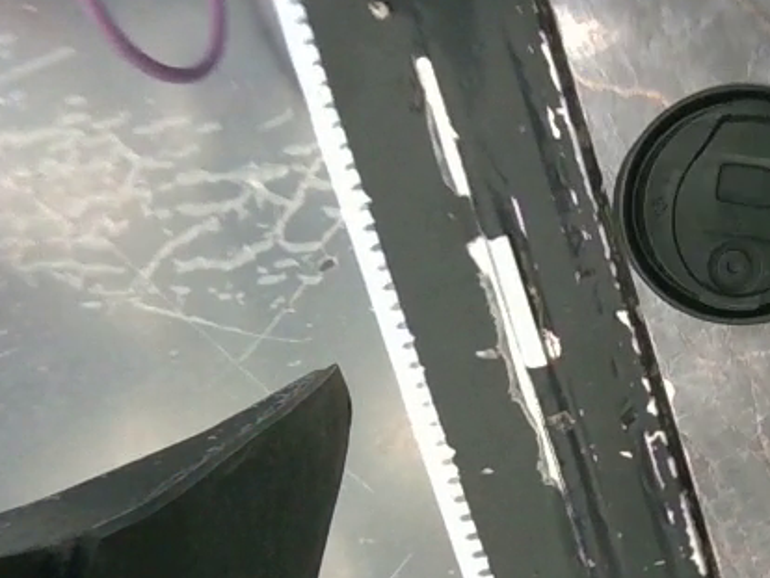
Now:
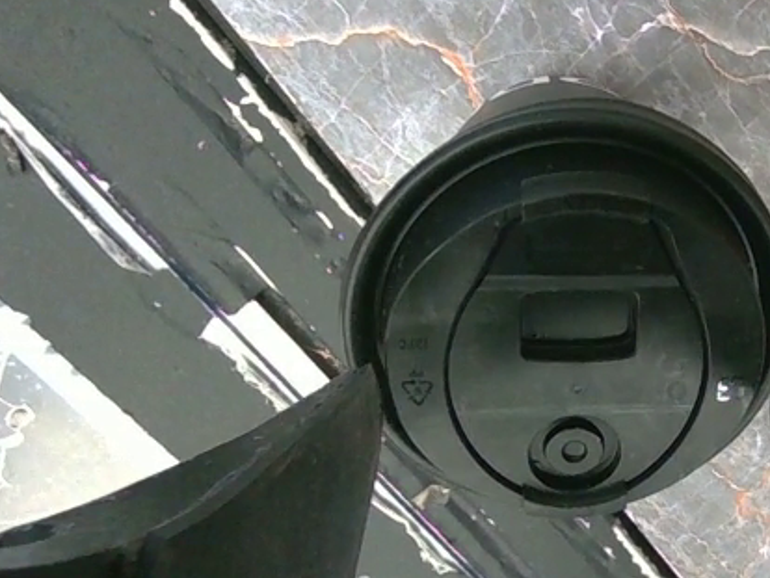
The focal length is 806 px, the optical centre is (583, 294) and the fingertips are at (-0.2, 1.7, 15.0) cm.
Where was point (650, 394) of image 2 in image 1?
out of view
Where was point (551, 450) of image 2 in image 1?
[721, 262]
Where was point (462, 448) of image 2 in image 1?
[674, 249]
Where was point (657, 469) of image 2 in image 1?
[768, 294]
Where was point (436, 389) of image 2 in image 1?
[668, 208]
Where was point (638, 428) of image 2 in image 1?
out of view
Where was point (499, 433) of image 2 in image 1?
[696, 243]
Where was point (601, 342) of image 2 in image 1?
[757, 202]
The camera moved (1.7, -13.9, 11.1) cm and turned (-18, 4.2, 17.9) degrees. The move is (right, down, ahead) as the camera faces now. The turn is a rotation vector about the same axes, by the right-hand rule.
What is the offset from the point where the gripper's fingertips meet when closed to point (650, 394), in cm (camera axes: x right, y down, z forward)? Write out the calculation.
Match in image 1: out of view, so can't triangulate
Depth by eye ≈ 15.0 cm
Right of the camera = (x - centre x) · depth / focal length = (650 - 583) · 15.0 / 806 = 1.2 cm
Down from the camera = (y - centre y) · depth / focal length = (394 - 294) · 15.0 / 806 = 1.9 cm
From the fingertips = (right, down, depth) - fingertips = (1.2, 1.9, 15.0) - (-0.2, 1.7, 15.0) = (1.4, 0.2, 0.0) cm
Is that point where the fingertips would close? yes
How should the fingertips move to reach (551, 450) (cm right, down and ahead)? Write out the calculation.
Match in image 1: (721, 262)
Lens distortion: small
Corrected for the turn = (721, 262) rotated by (18, -4.2, -17.9) degrees = (610, -33)
Disparity in y = -33 - 450 = -483 px
Pixels from centre = -33 - 294 = -327 px
Depth = (focal length · move down - pixels from centre · move ahead) / disparity = (806 · (-13.9) - (-327) · 11.1) / (-483) = (-11203.4 - (-3629.7)) / (-483) = -7573.7 / (-483) = 15.7 cm
Right of the camera = (x - centre x) · depth / focal length = (551 - 583) · 15.7 / 806 = -0.6 cm
Down from the camera = (y - centre y) · depth / focal length = (450 - 294) · 15.7 / 806 = 3.0 cm
From the fingertips = (right, down, depth) - fingertips = (-0.6, 3.0, 15.7) - (-0.2, 1.7, 15.0) = (-0.4, 1.3, 0.7) cm
Is that point where the fingertips would close? maybe
